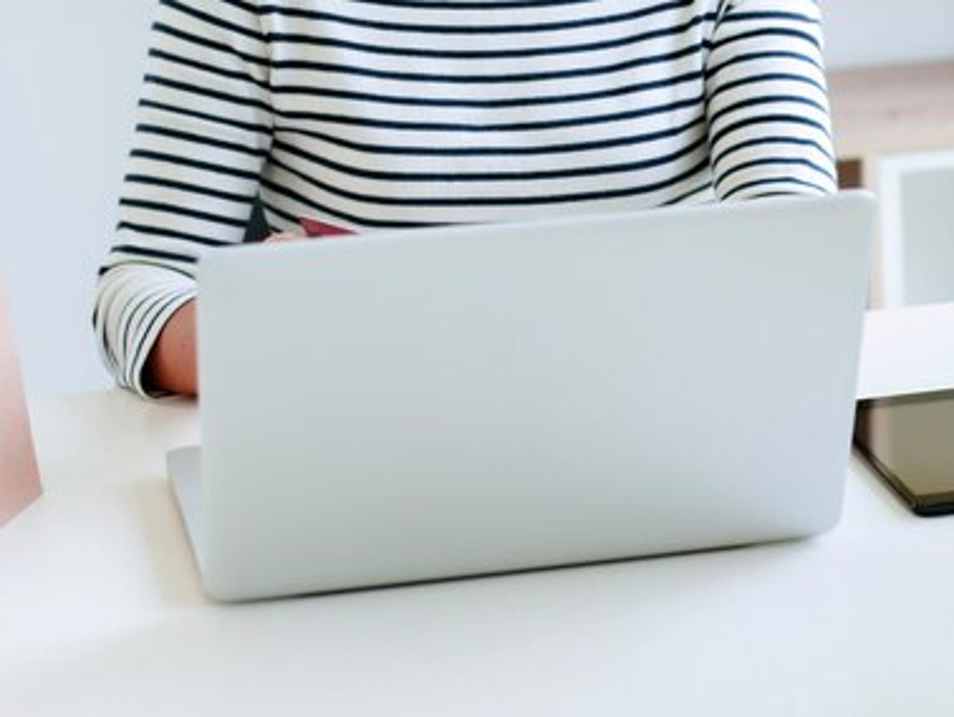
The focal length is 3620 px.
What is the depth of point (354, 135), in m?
2.221
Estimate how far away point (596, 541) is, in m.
1.780
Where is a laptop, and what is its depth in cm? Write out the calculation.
Location: (523, 395)
Edge pixels: (170, 455), (856, 339)
Size in pixels = √((856 − 170)² + (455 − 339)²) = 696 px
Physical size ≈ 33.0 cm
Distance = focal length × physical size / size in pixels = 3620 × 33.0 / 696 = 171.6 cm
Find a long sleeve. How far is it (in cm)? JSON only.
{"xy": [185, 142], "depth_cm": 216.5}
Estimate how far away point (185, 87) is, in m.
2.182
